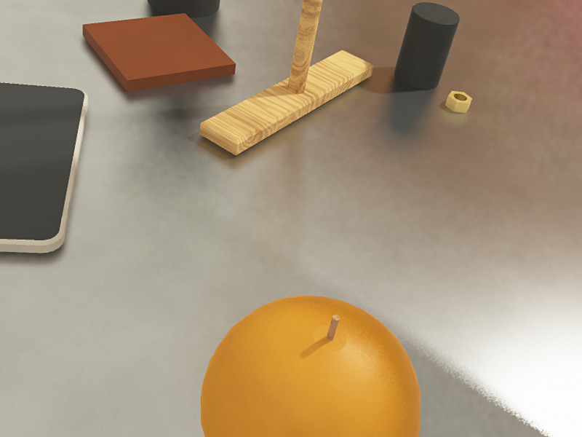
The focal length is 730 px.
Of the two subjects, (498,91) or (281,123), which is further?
(498,91)

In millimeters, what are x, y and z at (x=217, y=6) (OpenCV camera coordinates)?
(-61, -174, 597)

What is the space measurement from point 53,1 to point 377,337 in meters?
0.432

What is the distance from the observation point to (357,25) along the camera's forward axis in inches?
24.59

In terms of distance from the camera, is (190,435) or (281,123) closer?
(190,435)

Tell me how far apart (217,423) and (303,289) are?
131mm

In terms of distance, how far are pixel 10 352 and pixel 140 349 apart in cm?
5.5

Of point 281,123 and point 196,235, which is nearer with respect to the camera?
point 196,235

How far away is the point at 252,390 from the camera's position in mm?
238

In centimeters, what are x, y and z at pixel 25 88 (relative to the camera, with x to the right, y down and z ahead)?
(-16.5, -8.1, 45.3)

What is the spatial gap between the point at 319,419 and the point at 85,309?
14.9 cm

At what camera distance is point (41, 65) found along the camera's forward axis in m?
0.492

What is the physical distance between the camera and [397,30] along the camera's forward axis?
62.9cm

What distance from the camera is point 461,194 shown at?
1.496 feet

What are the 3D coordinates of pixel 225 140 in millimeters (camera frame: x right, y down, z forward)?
(-40, -47, 445)

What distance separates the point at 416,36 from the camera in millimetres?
531

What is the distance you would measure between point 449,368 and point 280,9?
1.262ft

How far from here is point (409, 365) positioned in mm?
261

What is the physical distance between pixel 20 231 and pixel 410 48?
1.036 feet

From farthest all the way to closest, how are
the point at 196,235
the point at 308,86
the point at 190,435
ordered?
the point at 308,86 → the point at 196,235 → the point at 190,435

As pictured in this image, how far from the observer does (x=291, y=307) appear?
26.0cm

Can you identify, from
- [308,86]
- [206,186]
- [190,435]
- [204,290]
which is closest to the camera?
[190,435]

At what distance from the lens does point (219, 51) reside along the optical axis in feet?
1.738
